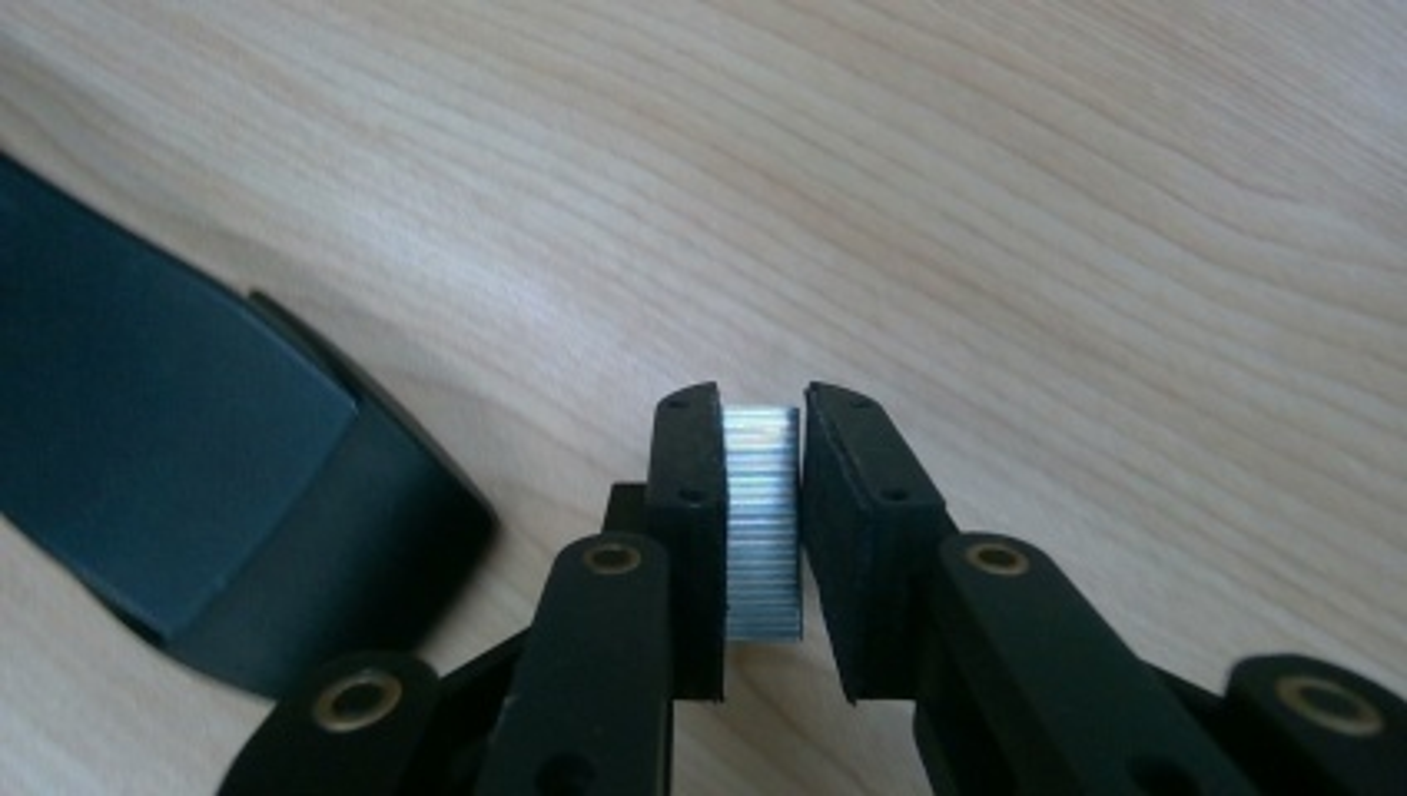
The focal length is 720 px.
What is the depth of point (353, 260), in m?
0.14
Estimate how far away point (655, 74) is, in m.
0.15
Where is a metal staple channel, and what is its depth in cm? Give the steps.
Pixel: (758, 426)
Edges: (761, 409), (764, 637)
Size in pixels = √((764 - 761)² + (637 - 409)²) = 228 px
Real size ≈ 3.2 cm
Depth = focal length · real size / size in pixels = 720 · 3.2 / 228 = 10.1 cm
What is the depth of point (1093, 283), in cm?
13.5
